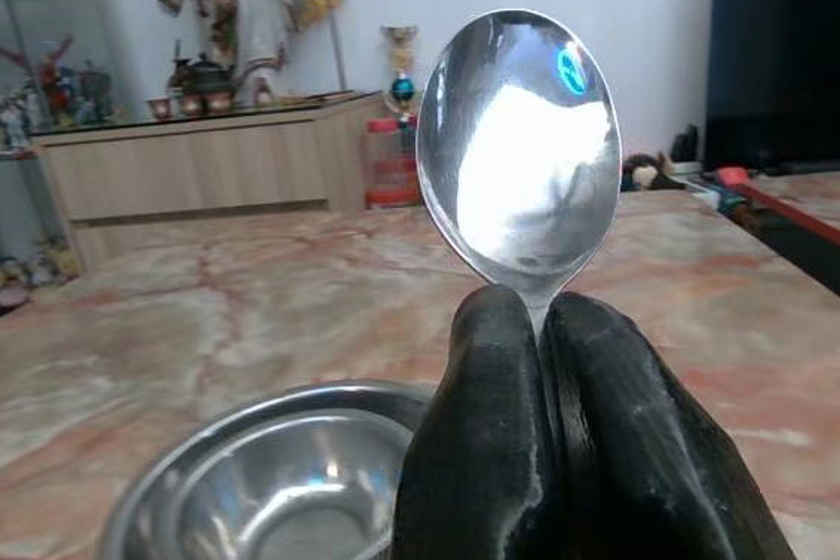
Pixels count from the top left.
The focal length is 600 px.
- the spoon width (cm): 4.5
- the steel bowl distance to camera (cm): 28.5
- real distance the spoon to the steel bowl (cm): 24.2
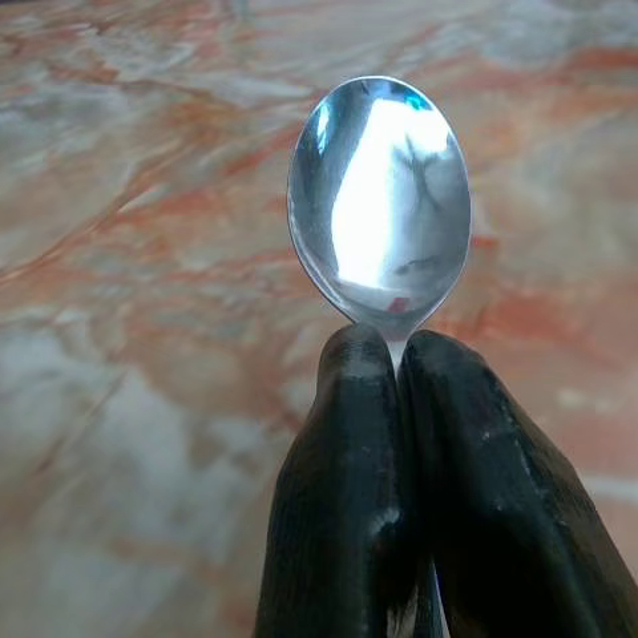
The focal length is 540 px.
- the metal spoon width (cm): 4.8
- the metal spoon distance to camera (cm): 11.8
